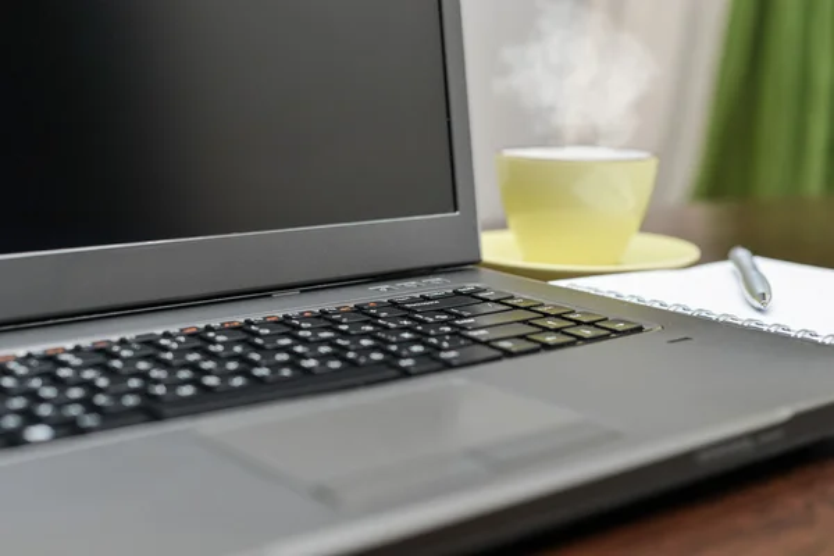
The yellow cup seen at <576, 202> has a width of 4 inches.
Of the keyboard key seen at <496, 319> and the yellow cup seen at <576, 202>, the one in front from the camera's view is the keyboard key.
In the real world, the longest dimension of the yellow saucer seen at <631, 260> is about 5 inches.
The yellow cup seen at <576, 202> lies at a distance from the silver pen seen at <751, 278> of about 5 inches.
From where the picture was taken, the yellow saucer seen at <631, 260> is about 37 inches away.
